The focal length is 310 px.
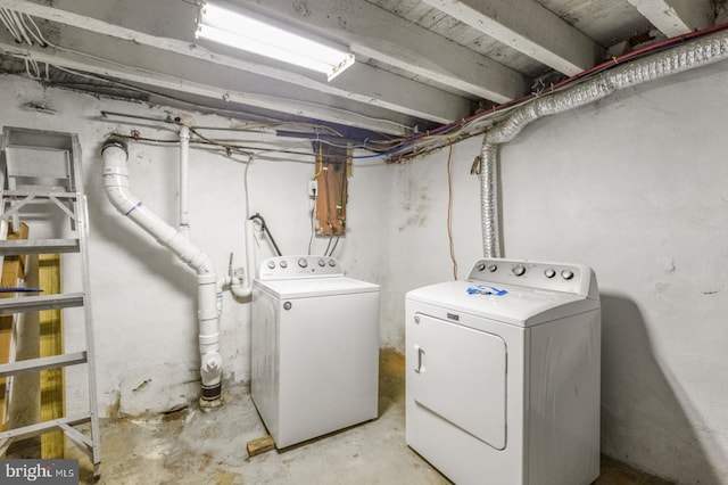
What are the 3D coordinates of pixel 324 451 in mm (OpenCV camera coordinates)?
(-226, 1200, 1805)

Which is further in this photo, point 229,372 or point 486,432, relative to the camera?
point 229,372

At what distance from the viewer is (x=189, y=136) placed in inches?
85.8

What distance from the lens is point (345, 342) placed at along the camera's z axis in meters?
1.95

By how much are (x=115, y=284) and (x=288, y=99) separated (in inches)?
65.4

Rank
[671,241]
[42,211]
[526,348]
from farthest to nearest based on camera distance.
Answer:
1. [42,211]
2. [671,241]
3. [526,348]

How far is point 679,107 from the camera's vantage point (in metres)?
1.47

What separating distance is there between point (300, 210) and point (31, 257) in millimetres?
1683

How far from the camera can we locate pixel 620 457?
167 centimetres

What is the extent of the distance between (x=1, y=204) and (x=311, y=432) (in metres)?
2.00

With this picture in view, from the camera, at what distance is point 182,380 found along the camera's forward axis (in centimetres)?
226

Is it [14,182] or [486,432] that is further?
[14,182]

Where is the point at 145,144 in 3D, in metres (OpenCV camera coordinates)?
(-1.48, -0.67, 2.12)

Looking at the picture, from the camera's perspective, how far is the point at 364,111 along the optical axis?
7.86 feet

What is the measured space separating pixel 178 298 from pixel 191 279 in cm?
16

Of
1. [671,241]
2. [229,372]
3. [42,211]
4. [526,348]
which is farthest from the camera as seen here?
[229,372]

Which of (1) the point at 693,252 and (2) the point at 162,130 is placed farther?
(2) the point at 162,130

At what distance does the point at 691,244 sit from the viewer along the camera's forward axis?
1.44 meters

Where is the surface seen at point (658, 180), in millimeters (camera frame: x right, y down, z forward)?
(1435, -303, 1532)

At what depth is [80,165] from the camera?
169 centimetres

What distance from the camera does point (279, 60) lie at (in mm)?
1630

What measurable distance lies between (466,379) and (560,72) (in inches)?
69.9

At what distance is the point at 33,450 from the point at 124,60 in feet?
7.22
